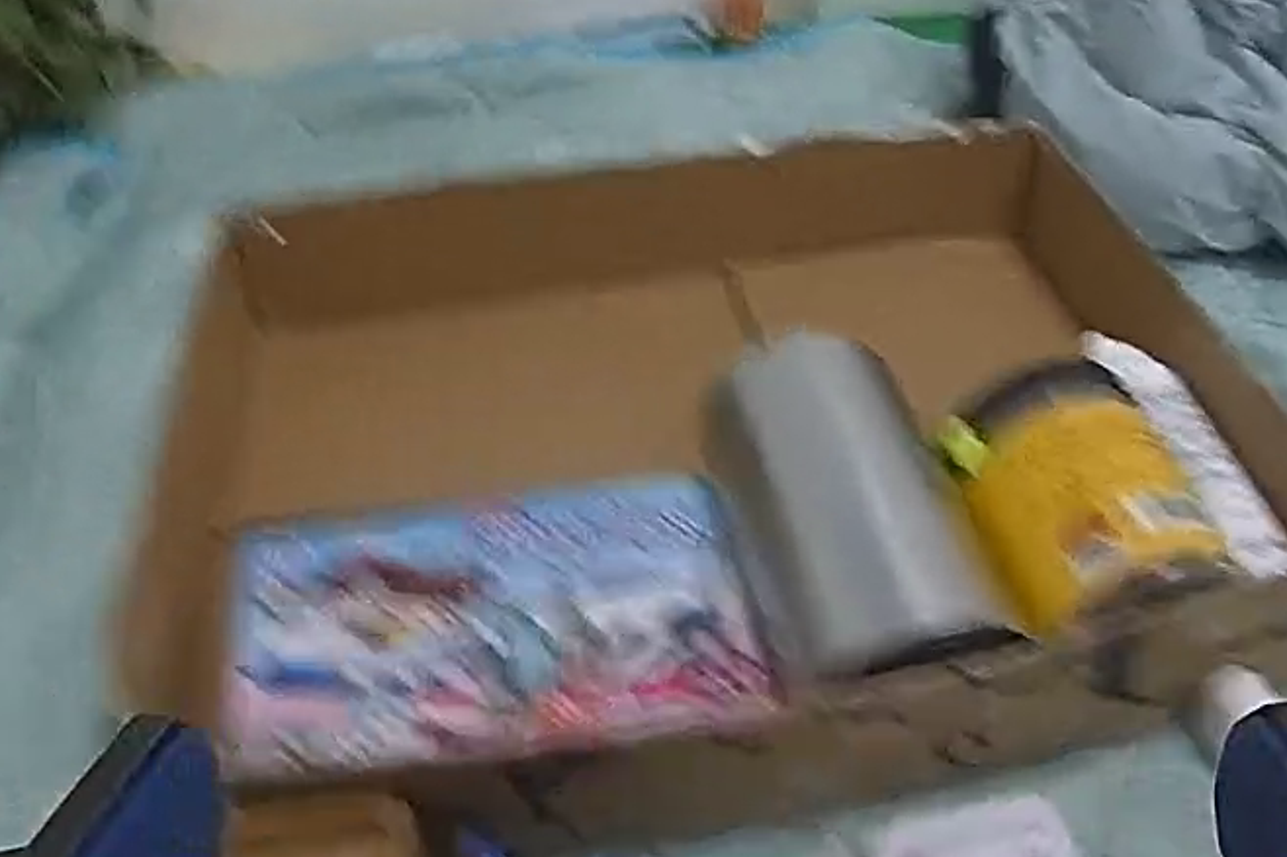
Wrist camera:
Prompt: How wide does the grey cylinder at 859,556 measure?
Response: 0.075 metres

